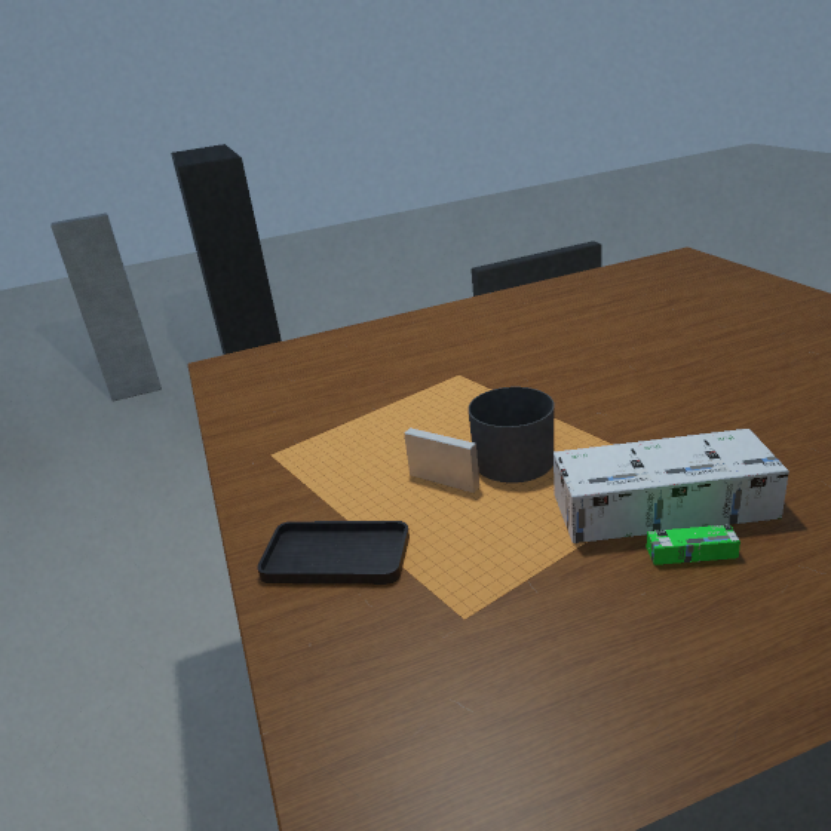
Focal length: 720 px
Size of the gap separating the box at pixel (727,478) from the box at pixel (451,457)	8 centimetres
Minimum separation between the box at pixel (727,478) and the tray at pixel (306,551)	15 centimetres
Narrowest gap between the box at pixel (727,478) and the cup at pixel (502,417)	4 centimetres
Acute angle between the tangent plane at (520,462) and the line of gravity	1°
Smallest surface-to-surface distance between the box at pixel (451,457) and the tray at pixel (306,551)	8 centimetres
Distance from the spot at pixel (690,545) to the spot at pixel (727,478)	7 centimetres
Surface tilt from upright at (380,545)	90°
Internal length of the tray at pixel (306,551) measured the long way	12 centimetres
